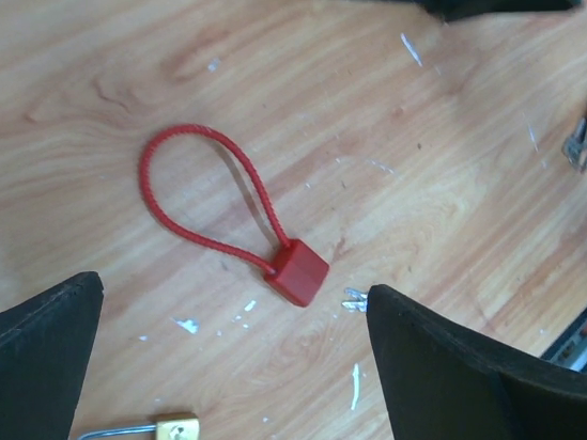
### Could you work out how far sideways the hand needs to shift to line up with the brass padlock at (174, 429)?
left: 3.5 cm

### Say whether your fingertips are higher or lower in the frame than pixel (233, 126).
lower

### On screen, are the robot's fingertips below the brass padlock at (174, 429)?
no

